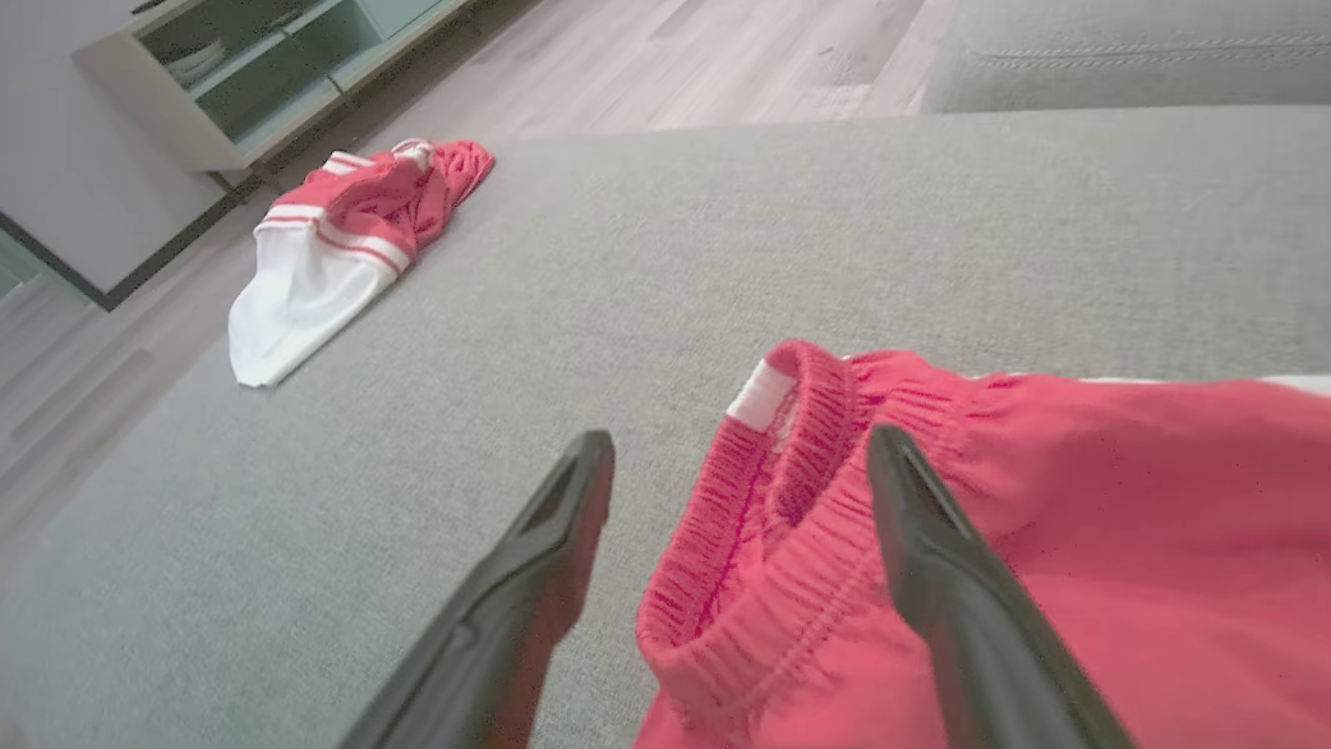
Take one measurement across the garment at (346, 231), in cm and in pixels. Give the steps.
True size ≈ 18.9 cm
Endpoints: (229, 335), (442, 146)
Apparent size = √((442 − 229)² + (335 − 146)²) = 285 px
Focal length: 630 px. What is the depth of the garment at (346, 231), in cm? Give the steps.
Distance = focal length × true size / apparent size = 630 × 18.9 / 285 = 41.8 cm
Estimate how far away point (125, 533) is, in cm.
33.9
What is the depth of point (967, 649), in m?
0.070
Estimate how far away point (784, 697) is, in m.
0.116
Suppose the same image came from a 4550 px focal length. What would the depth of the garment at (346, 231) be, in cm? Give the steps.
Distance = focal length × true size / apparent size = 4550 × 18.9 / 285 = 301.7 cm
